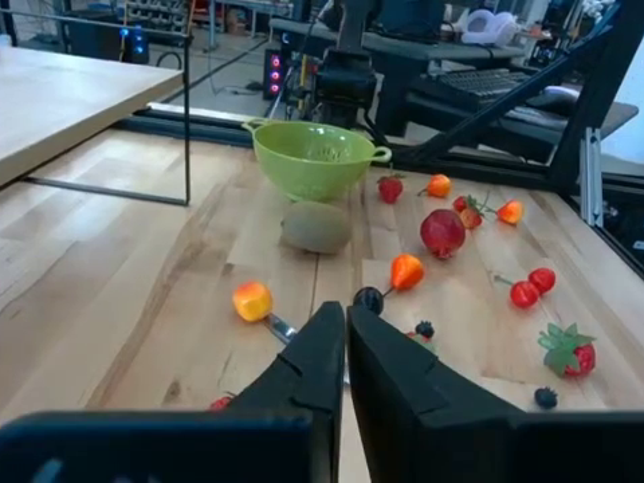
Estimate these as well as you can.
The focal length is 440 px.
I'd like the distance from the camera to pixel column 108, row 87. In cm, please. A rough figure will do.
34 cm
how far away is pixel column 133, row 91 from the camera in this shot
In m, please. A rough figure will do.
0.34 m
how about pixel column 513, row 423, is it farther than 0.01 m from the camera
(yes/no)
yes
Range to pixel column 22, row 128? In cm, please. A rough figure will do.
24 cm
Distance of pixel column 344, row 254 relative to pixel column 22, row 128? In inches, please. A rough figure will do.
12 in
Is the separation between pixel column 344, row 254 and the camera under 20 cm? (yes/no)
no
